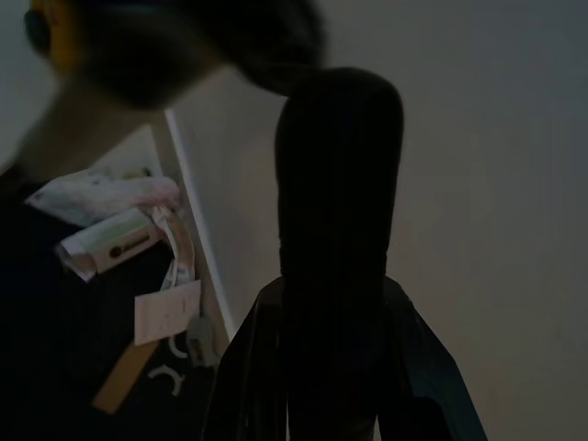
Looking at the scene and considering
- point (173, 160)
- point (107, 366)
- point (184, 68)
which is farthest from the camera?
point (173, 160)

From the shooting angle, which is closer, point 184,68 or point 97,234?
point 184,68

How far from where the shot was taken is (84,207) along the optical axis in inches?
29.13

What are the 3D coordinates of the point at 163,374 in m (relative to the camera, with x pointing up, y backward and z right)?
(-0.299, -0.695, -0.243)

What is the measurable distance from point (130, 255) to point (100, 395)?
263mm

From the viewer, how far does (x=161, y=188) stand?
0.808m

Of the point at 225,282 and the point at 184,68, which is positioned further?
the point at 225,282

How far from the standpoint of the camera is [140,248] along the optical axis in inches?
30.69

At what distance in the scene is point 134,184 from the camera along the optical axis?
31.21 inches

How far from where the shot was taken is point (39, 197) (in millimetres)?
717

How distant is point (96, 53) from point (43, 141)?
7.6 cm

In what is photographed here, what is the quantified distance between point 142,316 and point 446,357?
2.325ft

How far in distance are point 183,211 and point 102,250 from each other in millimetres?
185

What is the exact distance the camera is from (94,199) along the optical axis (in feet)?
2.447

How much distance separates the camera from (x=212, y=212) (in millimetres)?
778

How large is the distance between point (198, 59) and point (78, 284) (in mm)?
726

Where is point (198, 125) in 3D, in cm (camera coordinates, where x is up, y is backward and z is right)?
(19.4, -80.4, -20.5)

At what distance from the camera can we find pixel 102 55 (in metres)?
0.109

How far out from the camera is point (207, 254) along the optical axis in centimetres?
78.9

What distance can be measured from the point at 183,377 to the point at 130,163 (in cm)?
49.9

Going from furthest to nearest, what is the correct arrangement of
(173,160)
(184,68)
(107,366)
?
(173,160)
(107,366)
(184,68)

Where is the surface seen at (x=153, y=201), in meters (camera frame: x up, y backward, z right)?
(0.029, -0.798, -0.300)

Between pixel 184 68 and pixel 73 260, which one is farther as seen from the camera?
pixel 73 260
